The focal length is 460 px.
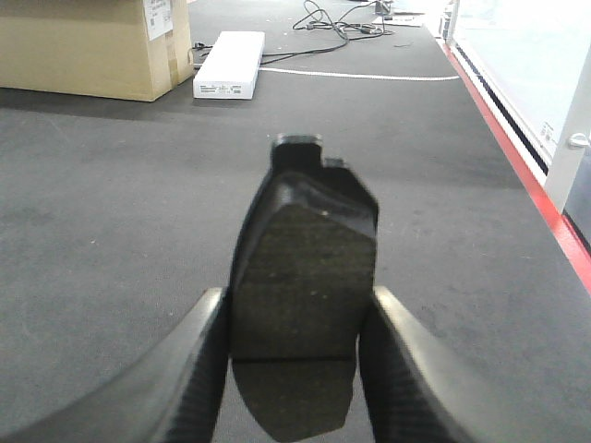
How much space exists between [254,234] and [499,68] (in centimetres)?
121.2

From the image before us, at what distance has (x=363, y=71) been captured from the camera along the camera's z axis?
129.5cm

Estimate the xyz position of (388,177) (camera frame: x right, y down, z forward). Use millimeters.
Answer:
(153, -48, 747)

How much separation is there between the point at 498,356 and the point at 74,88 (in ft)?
3.331

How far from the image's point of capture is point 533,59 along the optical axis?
0.921 m

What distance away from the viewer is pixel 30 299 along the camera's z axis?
0.489 metres

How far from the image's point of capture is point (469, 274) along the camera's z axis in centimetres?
53.8

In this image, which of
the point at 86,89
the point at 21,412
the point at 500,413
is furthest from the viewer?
the point at 86,89

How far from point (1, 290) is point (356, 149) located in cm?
58.9

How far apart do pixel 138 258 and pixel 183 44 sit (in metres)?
0.754

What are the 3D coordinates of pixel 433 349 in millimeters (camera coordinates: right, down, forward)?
(26, 27, 85)

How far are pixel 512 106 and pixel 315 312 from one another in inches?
40.22

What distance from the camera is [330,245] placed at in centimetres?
11.3

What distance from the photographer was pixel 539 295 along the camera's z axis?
509 mm

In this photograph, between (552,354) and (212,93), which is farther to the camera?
(212,93)

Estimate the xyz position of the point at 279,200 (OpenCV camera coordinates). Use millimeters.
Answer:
(-4, -1, 110)

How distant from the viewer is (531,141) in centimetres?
84.3

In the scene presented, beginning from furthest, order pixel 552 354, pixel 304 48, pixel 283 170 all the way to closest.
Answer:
pixel 304 48, pixel 552 354, pixel 283 170

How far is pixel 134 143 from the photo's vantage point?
0.842 m

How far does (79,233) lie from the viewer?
592mm

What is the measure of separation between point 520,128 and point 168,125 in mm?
707

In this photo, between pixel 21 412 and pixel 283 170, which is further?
pixel 21 412
